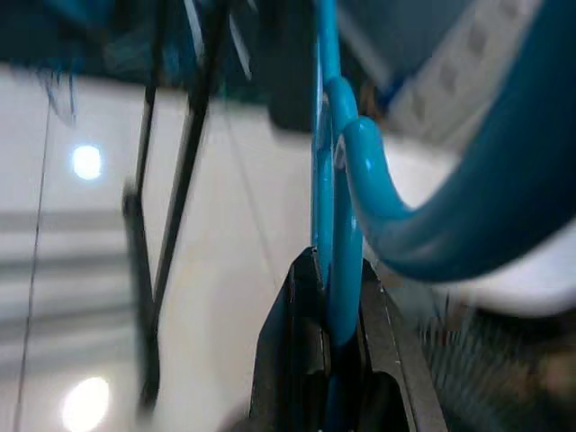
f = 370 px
Of the point at (173, 205) and the point at (390, 311), the more remote from the camera is the point at (173, 205).
As far as I can tell, the point at (329, 334) is 70 mm from the camera.
The image puts the point at (117, 335) at a depth of 712 mm.
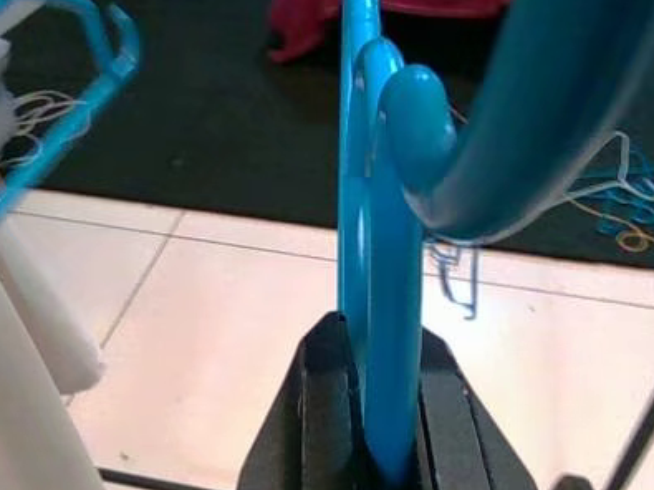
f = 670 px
Of the point at (454, 457) and the point at (146, 244), the more remote from the camera is the point at (146, 244).
As far as I can tell, the point at (454, 227) is 59 mm from the camera.
The image puts the point at (297, 360) at a depth of 82 mm.
